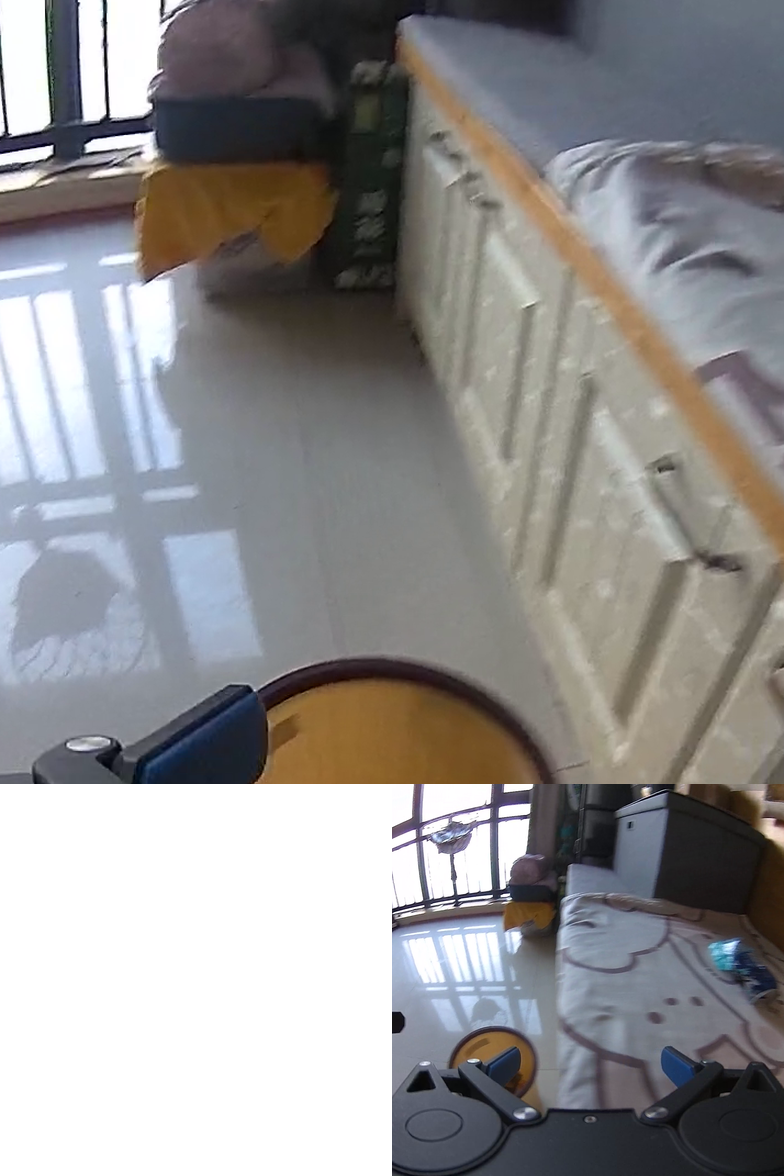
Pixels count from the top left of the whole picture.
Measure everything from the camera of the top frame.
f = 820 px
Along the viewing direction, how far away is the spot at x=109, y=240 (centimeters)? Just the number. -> 177
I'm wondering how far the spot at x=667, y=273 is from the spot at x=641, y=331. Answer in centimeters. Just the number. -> 4
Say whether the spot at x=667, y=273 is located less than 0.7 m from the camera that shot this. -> yes
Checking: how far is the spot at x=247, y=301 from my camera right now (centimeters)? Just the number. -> 153
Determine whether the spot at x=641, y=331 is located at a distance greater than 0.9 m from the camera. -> no
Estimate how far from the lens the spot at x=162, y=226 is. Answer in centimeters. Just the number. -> 135
